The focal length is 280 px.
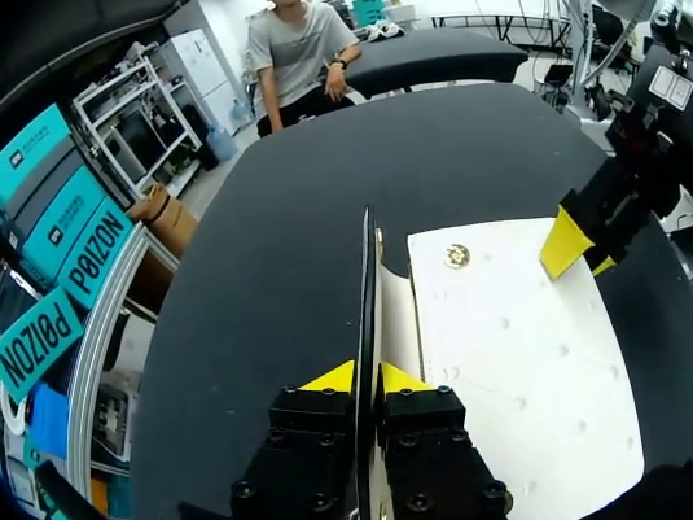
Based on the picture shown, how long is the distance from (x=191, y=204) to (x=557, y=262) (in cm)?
328.7

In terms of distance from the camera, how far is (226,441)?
201 mm

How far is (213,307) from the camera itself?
1.036ft

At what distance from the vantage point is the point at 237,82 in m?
3.655

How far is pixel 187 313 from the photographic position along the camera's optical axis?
33.0 cm

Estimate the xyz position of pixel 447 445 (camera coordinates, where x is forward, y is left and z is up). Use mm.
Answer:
(63, -28, -54)

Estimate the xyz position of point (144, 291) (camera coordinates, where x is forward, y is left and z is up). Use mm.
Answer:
(1105, 1027, -146)

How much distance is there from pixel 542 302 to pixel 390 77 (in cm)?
94.6

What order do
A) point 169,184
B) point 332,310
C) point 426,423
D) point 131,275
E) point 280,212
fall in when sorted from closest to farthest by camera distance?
point 426,423
point 332,310
point 280,212
point 131,275
point 169,184

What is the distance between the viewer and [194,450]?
202 mm

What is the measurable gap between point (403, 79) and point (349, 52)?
47.9 cm

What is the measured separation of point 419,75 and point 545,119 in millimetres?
635

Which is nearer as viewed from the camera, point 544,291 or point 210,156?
point 544,291

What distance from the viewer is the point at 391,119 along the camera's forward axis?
46.4 cm

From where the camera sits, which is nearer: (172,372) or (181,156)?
(172,372)

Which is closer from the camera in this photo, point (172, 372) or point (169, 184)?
point (172, 372)

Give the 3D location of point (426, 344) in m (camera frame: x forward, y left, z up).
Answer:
(0.175, -0.054, -0.057)

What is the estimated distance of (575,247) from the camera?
0.129 meters

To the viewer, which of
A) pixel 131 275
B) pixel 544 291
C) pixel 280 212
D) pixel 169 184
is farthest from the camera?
pixel 169 184

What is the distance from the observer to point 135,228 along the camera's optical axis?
718mm

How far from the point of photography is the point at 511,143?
319mm

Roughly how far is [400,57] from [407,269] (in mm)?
1006

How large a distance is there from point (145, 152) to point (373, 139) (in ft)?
10.304
